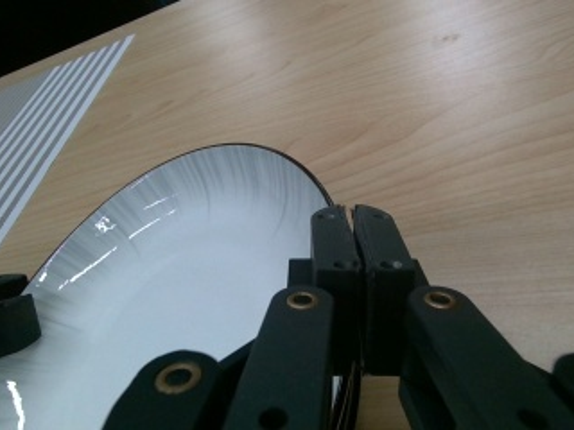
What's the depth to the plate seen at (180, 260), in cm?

The plate seen at (180, 260) sits about 20.4 centimeters away.

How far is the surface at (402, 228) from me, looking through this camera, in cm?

I'd say 17.9 centimeters.

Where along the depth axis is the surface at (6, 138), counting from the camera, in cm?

Depth: 48.9 centimeters.

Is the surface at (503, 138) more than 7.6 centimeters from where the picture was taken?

Yep

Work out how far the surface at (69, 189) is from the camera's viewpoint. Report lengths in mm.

Around 343 millimeters.

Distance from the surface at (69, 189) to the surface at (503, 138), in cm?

Somewhere around 33.1 centimeters.

